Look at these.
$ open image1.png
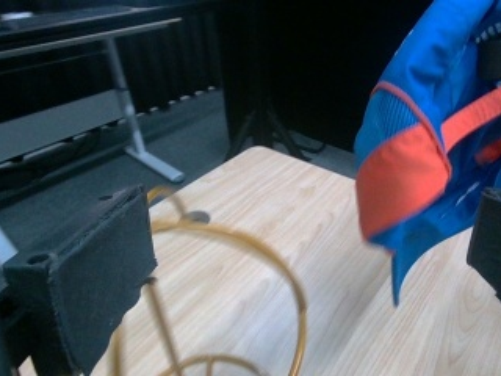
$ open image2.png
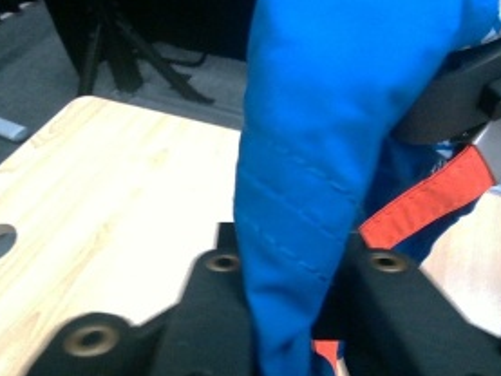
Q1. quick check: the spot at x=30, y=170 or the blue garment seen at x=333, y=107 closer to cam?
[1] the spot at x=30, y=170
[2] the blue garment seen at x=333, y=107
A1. 2

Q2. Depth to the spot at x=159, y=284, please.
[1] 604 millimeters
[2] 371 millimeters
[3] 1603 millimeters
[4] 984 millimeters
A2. 2

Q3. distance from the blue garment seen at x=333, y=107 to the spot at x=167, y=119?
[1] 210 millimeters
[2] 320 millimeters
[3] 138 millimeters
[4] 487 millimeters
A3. 4

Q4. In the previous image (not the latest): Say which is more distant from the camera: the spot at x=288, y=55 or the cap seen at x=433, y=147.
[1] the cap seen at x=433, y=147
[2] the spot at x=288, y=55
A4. 2

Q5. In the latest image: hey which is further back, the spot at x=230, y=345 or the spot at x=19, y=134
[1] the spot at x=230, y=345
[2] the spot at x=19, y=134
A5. 2

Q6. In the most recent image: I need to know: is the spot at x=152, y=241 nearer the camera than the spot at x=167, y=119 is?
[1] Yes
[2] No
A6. 1

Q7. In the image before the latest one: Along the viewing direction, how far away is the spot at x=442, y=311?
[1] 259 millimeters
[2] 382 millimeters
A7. 2

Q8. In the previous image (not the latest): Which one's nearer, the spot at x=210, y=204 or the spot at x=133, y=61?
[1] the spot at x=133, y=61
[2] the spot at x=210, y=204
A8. 2

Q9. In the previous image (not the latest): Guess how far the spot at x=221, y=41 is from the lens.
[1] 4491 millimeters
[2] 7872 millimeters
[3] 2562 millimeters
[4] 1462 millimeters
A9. 4

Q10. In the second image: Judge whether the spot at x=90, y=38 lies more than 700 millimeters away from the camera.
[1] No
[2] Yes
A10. 2

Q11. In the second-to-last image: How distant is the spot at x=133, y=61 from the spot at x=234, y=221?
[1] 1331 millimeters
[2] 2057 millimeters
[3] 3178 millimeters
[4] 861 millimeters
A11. 2

